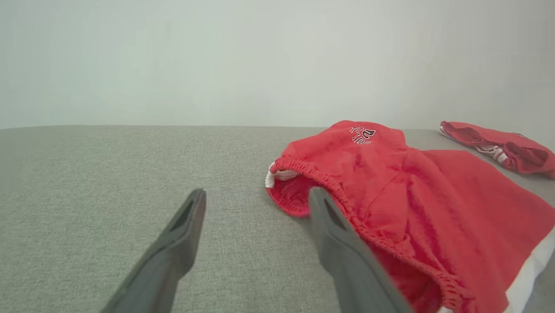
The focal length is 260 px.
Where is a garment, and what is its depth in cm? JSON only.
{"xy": [457, 230], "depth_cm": 23.2}
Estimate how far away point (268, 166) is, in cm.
32.7
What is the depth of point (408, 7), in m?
0.568
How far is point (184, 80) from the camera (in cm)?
56.8
